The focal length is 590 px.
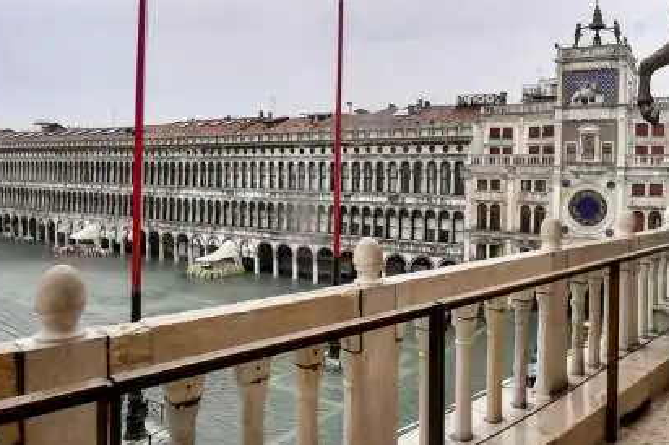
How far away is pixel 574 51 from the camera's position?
112ft

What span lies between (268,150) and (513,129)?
19704 mm

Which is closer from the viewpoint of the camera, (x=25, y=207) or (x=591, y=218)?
(x=591, y=218)

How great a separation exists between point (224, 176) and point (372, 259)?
4873 cm

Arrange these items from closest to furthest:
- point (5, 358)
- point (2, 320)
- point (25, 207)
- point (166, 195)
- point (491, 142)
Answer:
1. point (5, 358)
2. point (2, 320)
3. point (491, 142)
4. point (166, 195)
5. point (25, 207)

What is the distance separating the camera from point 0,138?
72856mm

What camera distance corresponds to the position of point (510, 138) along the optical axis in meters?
36.7

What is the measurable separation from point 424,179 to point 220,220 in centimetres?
1910

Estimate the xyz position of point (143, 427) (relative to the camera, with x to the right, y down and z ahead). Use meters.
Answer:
(-4.61, 4.99, 15.59)

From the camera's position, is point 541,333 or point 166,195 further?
point 166,195

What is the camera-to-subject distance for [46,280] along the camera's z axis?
5.77ft

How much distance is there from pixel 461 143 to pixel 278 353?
37873 mm

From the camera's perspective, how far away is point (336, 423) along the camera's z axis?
17494 mm

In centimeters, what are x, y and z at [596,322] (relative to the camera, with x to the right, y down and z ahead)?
(189, 71, 413)

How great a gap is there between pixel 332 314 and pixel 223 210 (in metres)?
48.6

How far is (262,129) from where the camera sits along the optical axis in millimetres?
48749

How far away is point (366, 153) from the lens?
138 ft

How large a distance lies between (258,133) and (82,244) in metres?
22.1

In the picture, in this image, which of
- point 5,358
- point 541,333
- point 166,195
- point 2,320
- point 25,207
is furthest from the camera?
point 25,207

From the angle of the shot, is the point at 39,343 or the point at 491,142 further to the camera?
the point at 491,142

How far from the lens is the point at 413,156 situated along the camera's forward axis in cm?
4020

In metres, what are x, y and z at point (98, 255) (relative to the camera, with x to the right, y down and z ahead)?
(-20.45, 2.66, 54.58)

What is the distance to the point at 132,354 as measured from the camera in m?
1.94
